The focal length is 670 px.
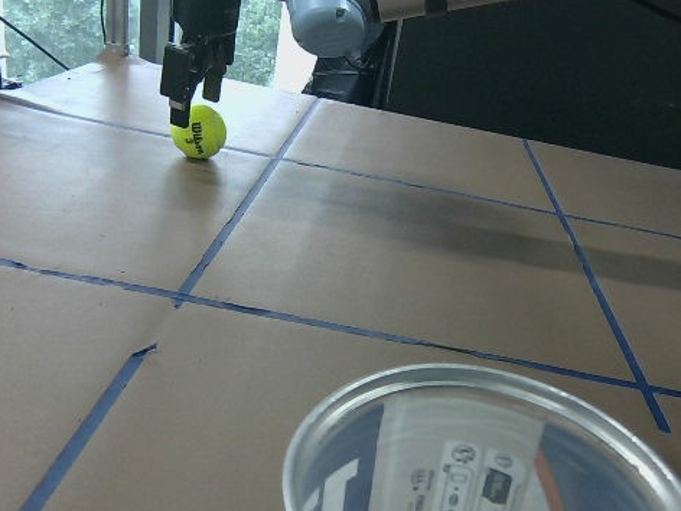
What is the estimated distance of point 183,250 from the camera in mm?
644

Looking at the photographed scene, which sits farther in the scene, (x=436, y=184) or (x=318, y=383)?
(x=436, y=184)

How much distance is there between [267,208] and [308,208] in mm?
49

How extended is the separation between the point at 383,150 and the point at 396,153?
0.069ft

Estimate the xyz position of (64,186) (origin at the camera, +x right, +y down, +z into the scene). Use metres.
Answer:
(-0.290, -0.072, 0.728)

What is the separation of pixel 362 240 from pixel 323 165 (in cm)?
24.2

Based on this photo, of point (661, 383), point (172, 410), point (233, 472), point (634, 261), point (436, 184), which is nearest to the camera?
point (233, 472)

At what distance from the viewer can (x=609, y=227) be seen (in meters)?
0.907

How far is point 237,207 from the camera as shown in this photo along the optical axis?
2.484ft

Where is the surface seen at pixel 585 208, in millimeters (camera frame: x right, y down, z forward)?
(357, -69, 961)

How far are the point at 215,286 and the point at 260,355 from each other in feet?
0.351

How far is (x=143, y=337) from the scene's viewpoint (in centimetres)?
51.0

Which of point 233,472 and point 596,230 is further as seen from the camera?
point 596,230

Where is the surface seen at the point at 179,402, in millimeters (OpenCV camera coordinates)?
(-106, 97, 451)

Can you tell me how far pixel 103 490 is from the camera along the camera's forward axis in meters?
0.375

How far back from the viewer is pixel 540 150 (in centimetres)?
122.2

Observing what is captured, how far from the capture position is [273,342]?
528mm

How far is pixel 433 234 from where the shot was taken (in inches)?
30.80

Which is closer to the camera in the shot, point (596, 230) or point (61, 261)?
point (61, 261)

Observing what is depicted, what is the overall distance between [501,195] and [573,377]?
44.5 centimetres

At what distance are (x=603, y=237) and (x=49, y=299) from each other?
26.18 inches

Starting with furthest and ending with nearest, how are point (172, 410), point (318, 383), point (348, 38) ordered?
point (348, 38), point (318, 383), point (172, 410)

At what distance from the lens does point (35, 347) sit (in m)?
0.480
